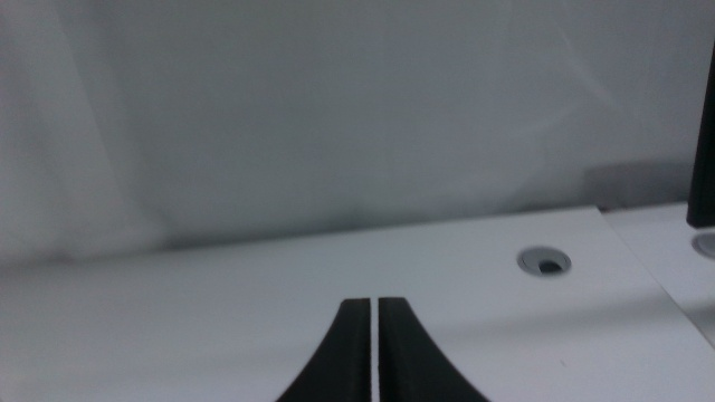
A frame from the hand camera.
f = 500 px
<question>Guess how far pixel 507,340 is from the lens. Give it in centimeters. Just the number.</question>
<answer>47.4</answer>
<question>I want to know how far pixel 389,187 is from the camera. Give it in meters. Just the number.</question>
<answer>0.658</answer>
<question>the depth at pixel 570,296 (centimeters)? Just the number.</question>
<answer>51.8</answer>
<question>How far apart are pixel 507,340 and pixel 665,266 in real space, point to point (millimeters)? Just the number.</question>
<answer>220</answer>
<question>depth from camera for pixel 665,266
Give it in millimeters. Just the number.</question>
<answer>553</answer>
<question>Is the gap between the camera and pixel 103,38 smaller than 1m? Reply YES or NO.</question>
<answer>YES</answer>
